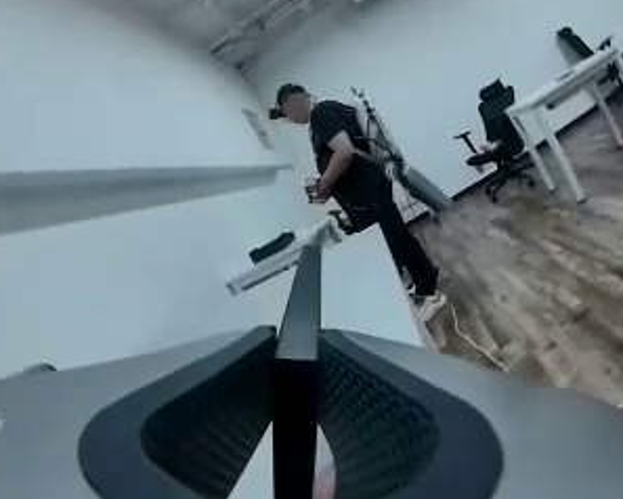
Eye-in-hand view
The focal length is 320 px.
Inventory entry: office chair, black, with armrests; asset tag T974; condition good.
1. Find the depth of the person located at (361, 185). Measure in m.
1.59 m
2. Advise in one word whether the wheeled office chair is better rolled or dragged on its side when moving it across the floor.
Rolled
3. Any idea how far point (261, 279) is from point (334, 7) (m)?
3.58 m
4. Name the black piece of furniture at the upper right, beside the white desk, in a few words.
A black office chair
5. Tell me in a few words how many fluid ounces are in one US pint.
16 US fluid ounces
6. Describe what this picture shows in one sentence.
A tilted view past dark gripper jaws shows someone in dark clothes and a cap standing by a white table in a white-walled room with a wood-look floor.
7. need distance point (139, 118) to the person located at (361, 185)
Measure in m.
1.28 m
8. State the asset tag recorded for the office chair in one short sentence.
The office chair's asset tag is T974.
9. Give an estimate of the distance between point (418, 160) and point (489, 191). Measure in m.
1.01 m
